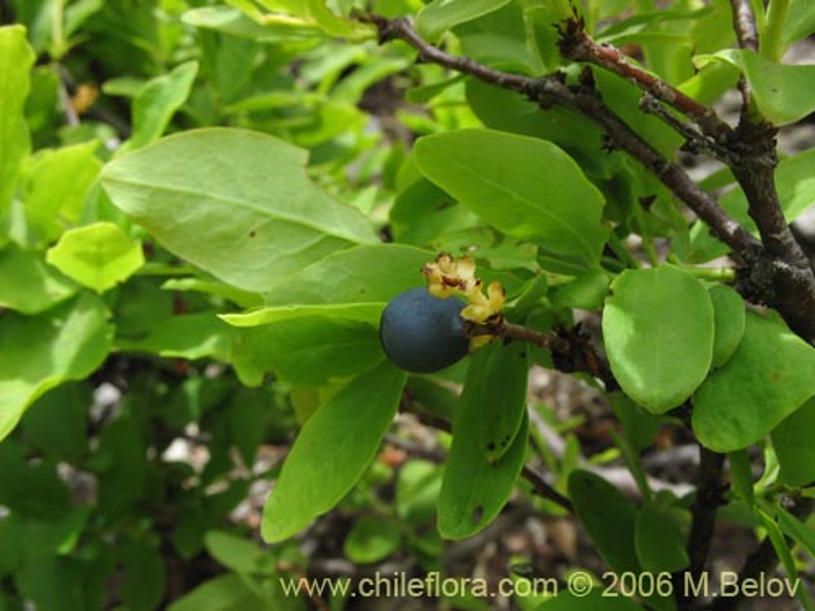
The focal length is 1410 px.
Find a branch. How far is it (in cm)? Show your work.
Location: (589, 109)
Endpoints: (370, 15), (758, 243)
Span in the image = √((758 - 370)² + (243 - 15)²) = 450 px
Real span ≈ 4.8 cm
Distance = focal length × real span / span in the image = 1410 × 4.8 / 450 = 15.0 cm
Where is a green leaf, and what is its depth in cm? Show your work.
Location: (233, 204)
Endpoints: (106, 168), (377, 240)
Span in the image = √((377 - 106)² + (240 - 168)²) = 280 px
Real span ≈ 3.0 cm
Distance = focal length × real span / span in the image = 1410 × 3.0 / 280 = 15.1 cm
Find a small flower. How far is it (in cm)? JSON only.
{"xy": [470, 289], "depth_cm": 13.1}
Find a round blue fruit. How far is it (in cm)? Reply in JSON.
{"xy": [422, 331], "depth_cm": 13.3}
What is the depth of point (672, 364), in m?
0.13
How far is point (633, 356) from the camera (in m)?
0.13
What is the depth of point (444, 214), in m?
0.17
